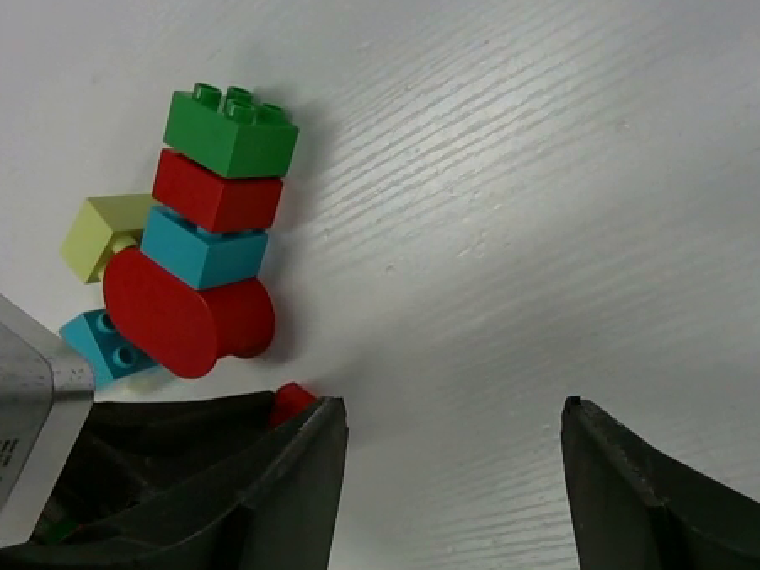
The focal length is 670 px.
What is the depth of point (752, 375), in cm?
19.3
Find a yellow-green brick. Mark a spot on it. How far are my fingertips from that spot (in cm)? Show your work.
Where the fingertips would meet: pixel (451, 412), depth ≈ 14.9 cm
Yellow-green brick: pixel (110, 221), depth ≈ 25.7 cm
Ahead = object depth - fingertip depth = 25.7 - 14.9 = 10.8 cm
Right of the fingertips ≈ -13.3 cm
Down from the fingertips ≈ -5.9 cm
Straight-line distance = √(ahead² + right² + down²) = √(10.8² + (-13.3)² + (-5.9)²) = 18.1 cm
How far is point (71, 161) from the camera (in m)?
0.301
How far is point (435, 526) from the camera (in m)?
0.256
